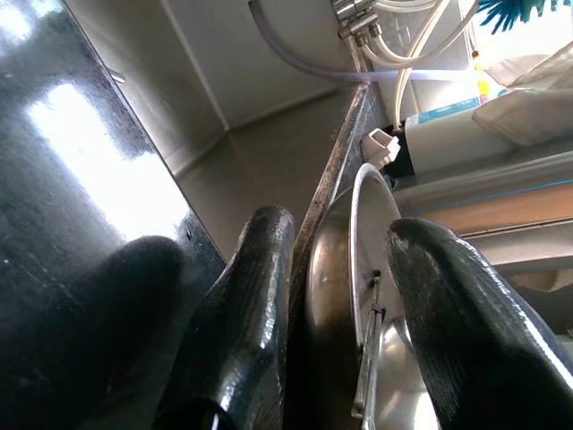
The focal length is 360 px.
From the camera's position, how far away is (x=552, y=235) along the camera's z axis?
31.3 centimetres

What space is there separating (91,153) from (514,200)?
342 millimetres

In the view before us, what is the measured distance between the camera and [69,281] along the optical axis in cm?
6.3

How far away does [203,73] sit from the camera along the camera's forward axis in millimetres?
513

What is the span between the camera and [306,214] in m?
0.20

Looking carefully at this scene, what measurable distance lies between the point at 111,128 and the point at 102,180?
12mm

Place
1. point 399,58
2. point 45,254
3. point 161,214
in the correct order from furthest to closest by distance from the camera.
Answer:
point 399,58, point 161,214, point 45,254

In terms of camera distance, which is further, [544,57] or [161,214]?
[544,57]

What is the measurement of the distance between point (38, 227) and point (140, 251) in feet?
0.07

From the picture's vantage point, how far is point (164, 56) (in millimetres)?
462

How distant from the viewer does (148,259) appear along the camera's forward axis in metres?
0.08

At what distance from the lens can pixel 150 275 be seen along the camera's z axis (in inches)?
3.04

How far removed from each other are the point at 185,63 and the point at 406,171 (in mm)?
332

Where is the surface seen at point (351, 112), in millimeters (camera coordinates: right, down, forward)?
(60, -94, 343)

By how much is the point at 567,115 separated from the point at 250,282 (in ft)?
1.38

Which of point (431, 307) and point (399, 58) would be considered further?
point (399, 58)

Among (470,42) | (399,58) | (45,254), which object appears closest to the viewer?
(45,254)

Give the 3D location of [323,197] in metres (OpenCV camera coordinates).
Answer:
(0.020, -0.007, 0.204)

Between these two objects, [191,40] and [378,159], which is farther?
[191,40]

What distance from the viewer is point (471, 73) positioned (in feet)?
1.52

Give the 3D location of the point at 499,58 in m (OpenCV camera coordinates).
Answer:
(0.262, -0.189, 0.443)

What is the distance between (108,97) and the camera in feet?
0.25
